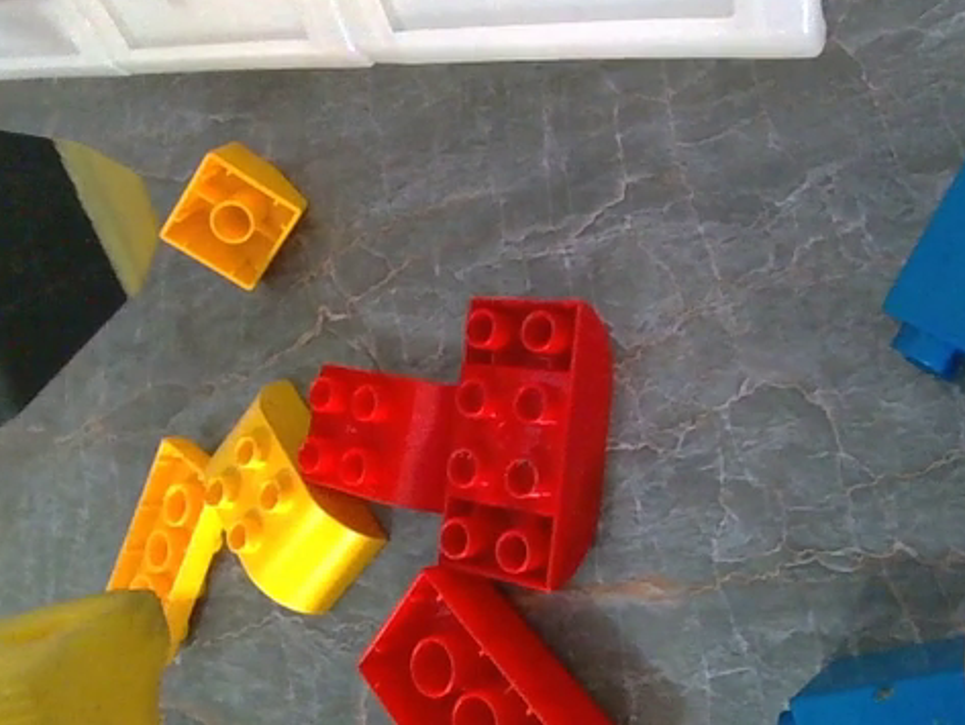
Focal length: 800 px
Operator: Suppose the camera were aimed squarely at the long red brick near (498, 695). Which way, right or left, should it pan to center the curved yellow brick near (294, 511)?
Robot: left
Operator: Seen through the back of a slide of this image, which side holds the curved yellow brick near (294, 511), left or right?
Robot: right
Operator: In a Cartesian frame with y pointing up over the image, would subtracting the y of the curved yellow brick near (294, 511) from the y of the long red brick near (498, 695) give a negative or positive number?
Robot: negative
